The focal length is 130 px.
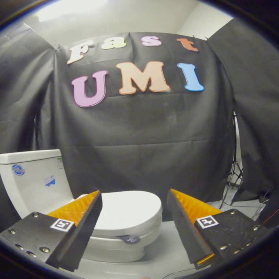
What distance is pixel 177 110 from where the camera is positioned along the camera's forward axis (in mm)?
774

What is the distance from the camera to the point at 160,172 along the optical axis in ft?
2.514

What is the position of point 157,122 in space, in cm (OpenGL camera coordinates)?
(11.3, 12.4, -78.4)

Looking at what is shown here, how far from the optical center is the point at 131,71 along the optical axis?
30.15 inches

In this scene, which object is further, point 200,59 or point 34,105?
point 200,59

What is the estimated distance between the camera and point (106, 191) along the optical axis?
0.789 metres

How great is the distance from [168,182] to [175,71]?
34.82 inches

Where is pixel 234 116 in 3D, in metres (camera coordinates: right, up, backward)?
(0.723, 0.210, -0.758)

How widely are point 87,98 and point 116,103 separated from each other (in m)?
0.217

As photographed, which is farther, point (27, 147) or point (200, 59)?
point (200, 59)

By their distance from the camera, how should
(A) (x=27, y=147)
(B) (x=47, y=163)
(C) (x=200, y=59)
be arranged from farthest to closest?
(C) (x=200, y=59)
(A) (x=27, y=147)
(B) (x=47, y=163)

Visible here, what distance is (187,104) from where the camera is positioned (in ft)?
2.526

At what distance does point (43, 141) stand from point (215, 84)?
1.299 meters

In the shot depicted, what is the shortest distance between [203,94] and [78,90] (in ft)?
2.946

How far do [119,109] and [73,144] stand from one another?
425mm

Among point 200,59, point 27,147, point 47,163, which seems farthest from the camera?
point 200,59

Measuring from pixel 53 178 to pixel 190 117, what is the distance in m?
0.854

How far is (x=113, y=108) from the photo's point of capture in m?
0.797

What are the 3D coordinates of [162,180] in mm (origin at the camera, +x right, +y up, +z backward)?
(151, -300, -762)

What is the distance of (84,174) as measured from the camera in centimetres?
79.8

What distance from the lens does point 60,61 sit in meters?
0.776

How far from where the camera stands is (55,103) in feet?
2.554

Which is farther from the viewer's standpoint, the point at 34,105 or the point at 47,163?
the point at 34,105
